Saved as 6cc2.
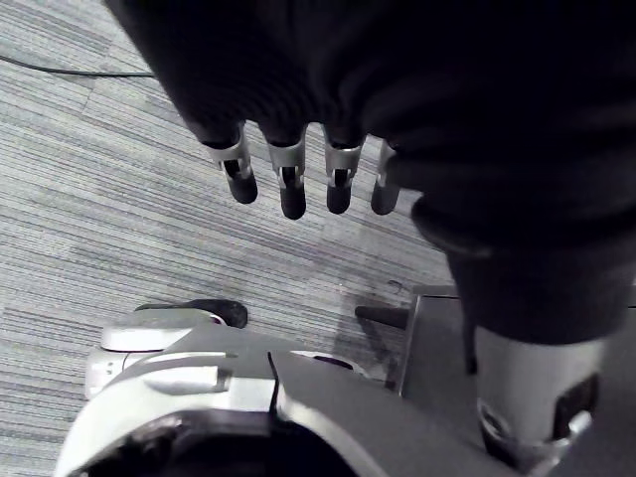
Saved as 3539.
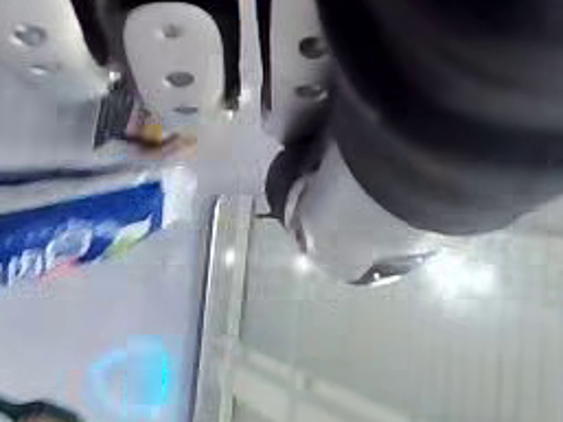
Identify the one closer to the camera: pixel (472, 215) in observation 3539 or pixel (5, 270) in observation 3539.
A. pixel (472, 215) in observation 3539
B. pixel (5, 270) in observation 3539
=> A
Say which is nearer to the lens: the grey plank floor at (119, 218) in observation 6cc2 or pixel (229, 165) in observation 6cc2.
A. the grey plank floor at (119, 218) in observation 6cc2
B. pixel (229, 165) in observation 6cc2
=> B
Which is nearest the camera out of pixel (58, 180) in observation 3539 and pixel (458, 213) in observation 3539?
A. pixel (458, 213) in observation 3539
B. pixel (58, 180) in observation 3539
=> A
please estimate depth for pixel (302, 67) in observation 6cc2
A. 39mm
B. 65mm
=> B
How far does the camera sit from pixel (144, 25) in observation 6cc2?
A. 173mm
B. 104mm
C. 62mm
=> C
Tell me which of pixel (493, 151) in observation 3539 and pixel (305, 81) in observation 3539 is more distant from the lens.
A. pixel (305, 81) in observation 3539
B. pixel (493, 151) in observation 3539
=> A
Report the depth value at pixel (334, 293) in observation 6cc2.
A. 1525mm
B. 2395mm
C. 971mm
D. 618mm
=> D
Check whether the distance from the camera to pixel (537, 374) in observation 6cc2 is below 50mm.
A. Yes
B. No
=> B
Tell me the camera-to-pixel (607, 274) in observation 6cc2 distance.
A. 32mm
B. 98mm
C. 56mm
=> C
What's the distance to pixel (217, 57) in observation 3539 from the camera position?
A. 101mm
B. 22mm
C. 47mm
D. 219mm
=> A
